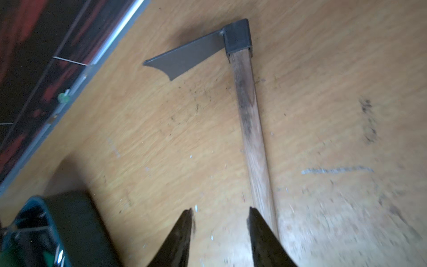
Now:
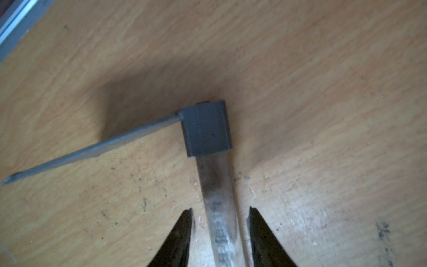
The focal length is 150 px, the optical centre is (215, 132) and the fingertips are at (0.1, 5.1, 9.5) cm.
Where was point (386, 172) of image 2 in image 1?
[365, 61]
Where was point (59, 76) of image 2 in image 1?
[154, 37]
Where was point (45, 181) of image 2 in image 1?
[140, 102]
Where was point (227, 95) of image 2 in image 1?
[251, 25]
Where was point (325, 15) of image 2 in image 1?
out of view
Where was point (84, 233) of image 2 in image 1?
[159, 133]
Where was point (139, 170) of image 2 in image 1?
[195, 86]
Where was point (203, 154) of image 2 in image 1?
[234, 50]
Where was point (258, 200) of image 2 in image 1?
[271, 94]
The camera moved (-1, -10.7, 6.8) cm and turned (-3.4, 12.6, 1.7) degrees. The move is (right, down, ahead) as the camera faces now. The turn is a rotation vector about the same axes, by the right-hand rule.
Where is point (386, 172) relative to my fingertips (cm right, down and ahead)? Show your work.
Same point in image 1: (365, 61)
Lens distortion: small, but non-square pixels can throw off triangulation
Depth ≈ 10.7 cm
Right of the camera ≈ 12.3 cm
Down from the camera ≈ 2.7 cm
From the fingertips = (right, down, depth) − fingertips = (12.3, 2.7, 10.7) − (0.1, 5.1, 9.5) = (12.2, -2.4, 1.2) cm
Between the fingers? no
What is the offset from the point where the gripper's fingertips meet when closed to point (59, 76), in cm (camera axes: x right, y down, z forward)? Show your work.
Same point in image 1: (154, 37)
Lens distortion: small, but non-square pixels can throw off triangulation
Depth ≈ 14.1 cm
Right of the camera ≈ -14.8 cm
Down from the camera ≈ -4.9 cm
From the fingertips = (right, down, depth) − fingertips = (-14.8, -4.9, 14.1) − (0.1, 5.1, 9.5) = (-14.9, -10.0, 4.6) cm
Between the fingers? no
